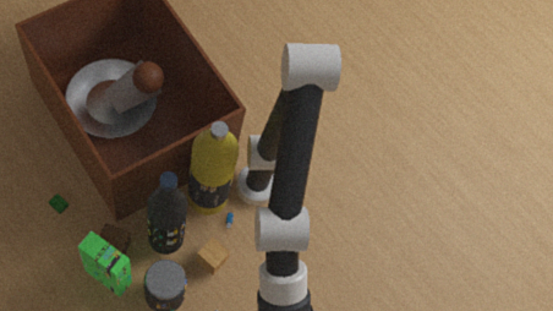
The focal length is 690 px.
closer: the box seen at (105, 263) or the plate seen at (99, 104): The box.
depth to the bottle seen at (167, 216): 4.1 feet.
the plate seen at (99, 104) ↔ the bottle seen at (167, 216) distance: 1.4 feet.
pixel (131, 56) observed depth: 5.3 feet.
the block seen at (213, 256) camera range: 4.5 feet.
